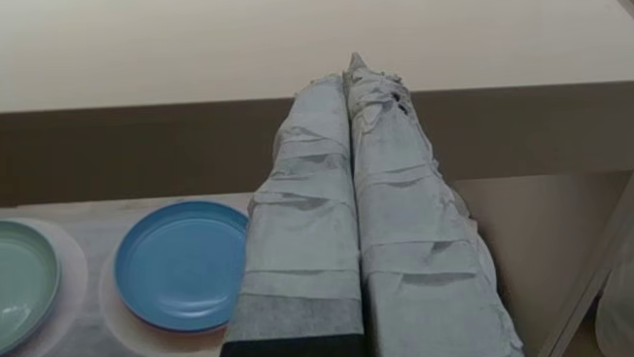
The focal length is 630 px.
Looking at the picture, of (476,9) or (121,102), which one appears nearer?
(121,102)

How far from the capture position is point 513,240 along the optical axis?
0.802 meters

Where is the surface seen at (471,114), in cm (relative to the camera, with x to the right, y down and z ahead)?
(10.9, -4.6, 44.5)

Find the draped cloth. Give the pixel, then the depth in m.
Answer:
[78, 356], 0.744 m

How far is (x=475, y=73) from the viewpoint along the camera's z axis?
0.441 metres

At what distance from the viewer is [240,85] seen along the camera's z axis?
0.424m

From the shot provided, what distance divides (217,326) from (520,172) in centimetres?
41.7

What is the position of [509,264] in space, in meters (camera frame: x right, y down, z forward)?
(0.245, 0.109, 0.820)

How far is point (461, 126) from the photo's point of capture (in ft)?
1.485

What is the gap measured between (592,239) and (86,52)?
19.18 inches

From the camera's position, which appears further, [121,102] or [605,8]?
[605,8]

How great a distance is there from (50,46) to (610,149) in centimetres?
43.8

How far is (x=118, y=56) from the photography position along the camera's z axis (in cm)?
44.4

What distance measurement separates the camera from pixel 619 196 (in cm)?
55.5

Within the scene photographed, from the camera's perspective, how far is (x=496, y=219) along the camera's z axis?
0.862m

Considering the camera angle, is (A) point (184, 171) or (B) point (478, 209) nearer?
(A) point (184, 171)

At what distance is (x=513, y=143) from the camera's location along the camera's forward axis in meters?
0.474

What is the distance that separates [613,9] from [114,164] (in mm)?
414
